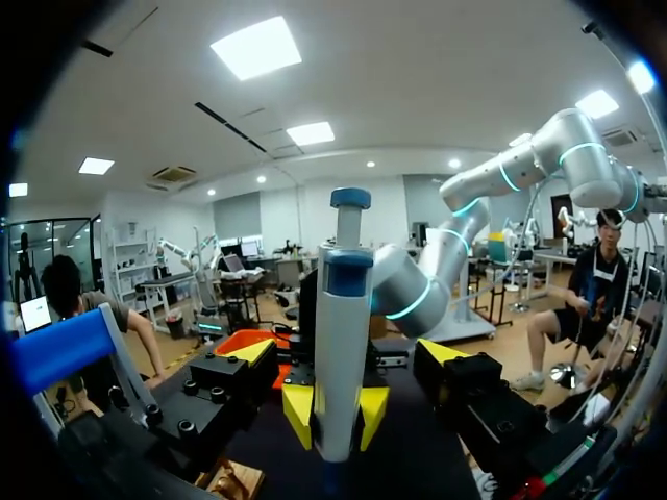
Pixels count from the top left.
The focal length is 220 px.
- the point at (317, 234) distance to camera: 5176 mm.
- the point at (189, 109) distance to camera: 1498 mm.
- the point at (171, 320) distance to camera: 2118 mm.
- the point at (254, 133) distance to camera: 2505 mm.
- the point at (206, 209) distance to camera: 5474 mm.
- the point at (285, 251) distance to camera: 4403 mm.
